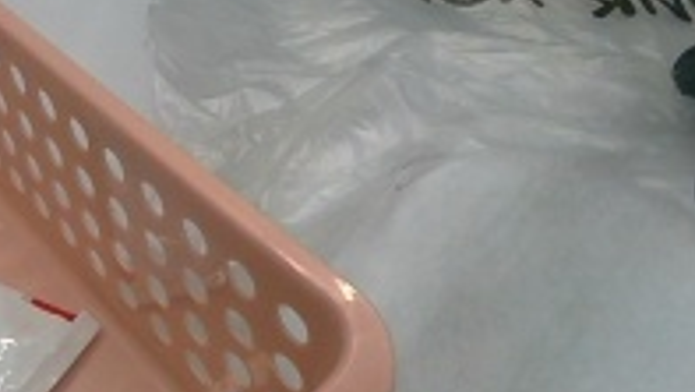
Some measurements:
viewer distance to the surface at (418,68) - 32.5cm.
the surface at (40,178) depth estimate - 21.6cm.
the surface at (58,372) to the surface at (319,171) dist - 11.3cm.
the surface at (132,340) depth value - 21.9cm.
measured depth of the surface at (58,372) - 20.8cm.
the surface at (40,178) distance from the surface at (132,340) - 5.4cm.
